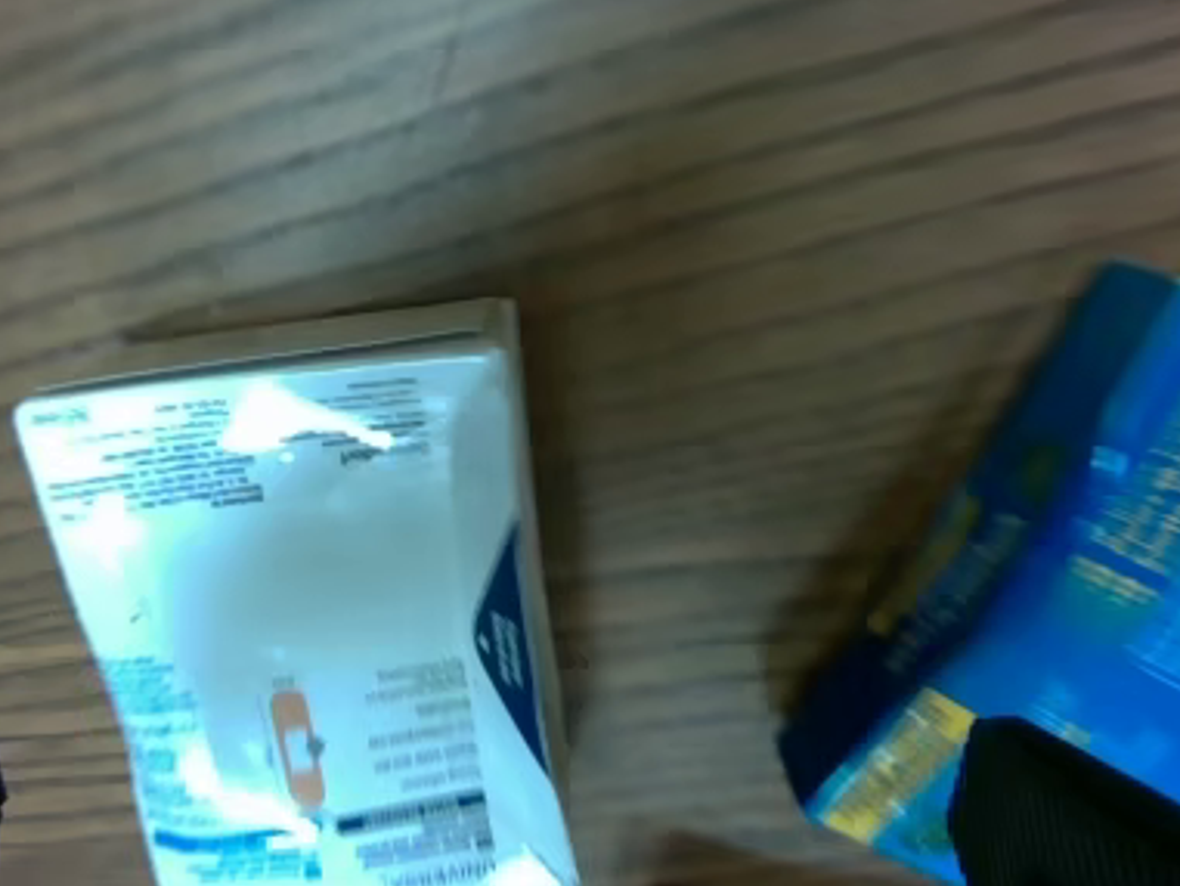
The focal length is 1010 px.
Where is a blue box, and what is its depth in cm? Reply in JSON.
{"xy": [1175, 590], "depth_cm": 16.2}
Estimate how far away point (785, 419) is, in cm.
19.1
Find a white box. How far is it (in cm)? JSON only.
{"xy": [280, 481], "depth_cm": 16.2}
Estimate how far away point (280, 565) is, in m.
0.17
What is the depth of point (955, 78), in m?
0.17
